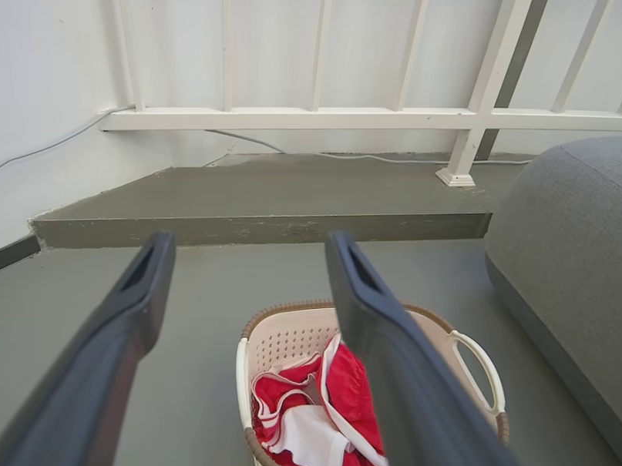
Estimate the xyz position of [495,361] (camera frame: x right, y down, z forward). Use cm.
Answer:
(29.2, 20.6, 66.5)

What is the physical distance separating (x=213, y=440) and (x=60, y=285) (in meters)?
0.43

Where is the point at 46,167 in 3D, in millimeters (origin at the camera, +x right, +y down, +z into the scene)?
(-531, -133, 664)

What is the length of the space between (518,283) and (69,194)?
866 millimetres

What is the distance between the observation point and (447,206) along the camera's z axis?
0.92 meters

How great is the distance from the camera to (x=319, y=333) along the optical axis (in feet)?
1.84

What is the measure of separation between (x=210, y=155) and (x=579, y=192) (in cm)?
78.6

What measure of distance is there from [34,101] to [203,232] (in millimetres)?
414

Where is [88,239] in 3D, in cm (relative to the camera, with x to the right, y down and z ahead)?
(-48.1, 1.4, 73.9)

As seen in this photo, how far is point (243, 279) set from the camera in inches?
29.15

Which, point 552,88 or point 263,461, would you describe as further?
point 552,88

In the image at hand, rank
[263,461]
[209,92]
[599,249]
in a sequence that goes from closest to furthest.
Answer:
[263,461] < [599,249] < [209,92]

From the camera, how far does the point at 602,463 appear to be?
1.805ft

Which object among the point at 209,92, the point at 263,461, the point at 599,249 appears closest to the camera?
the point at 263,461

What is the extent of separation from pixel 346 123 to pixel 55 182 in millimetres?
643

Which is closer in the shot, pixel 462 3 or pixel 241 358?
pixel 241 358

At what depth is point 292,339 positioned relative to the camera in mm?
553

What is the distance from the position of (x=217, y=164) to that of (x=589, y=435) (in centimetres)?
88.9

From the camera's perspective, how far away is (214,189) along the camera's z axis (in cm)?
87.4

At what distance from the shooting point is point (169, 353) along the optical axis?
1.911 feet

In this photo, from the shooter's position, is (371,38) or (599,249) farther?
(371,38)

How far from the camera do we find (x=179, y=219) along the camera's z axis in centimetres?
76.0

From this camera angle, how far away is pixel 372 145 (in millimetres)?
1128
